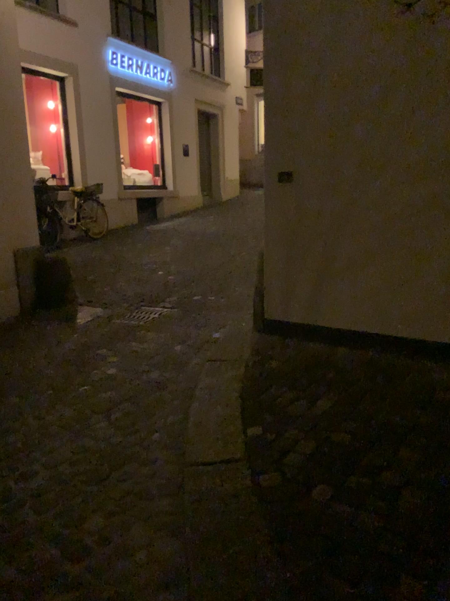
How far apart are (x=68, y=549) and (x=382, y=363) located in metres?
2.05

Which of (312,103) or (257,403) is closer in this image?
(257,403)

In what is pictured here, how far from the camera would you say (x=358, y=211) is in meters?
3.23

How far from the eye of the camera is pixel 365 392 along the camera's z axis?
2699mm

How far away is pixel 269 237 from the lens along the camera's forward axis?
362 centimetres

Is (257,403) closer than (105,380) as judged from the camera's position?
Yes

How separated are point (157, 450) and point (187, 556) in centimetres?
76

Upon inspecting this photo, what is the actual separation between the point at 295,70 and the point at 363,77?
0.47m

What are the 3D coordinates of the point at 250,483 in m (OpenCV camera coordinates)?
(0.11, 0.76, 1.97)

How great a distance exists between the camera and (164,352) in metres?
3.63

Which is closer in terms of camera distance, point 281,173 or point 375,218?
point 375,218

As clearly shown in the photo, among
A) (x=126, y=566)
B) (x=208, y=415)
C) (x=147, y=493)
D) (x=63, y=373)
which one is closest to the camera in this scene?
(x=126, y=566)

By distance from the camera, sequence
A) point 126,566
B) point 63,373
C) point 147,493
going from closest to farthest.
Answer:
point 126,566, point 147,493, point 63,373

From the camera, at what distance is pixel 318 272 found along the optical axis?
3.48 metres

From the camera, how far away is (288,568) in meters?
1.56

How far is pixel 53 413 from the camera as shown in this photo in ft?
9.25

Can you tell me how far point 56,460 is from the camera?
2340 mm

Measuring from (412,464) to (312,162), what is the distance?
210cm

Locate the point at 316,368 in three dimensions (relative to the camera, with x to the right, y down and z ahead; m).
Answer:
(0.57, 0.46, 3.06)

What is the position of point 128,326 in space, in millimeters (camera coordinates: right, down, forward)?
(-838, 285, 4328)

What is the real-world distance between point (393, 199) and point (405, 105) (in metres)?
0.55

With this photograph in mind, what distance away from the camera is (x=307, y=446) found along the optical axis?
7.21 feet

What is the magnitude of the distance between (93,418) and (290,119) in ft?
7.56
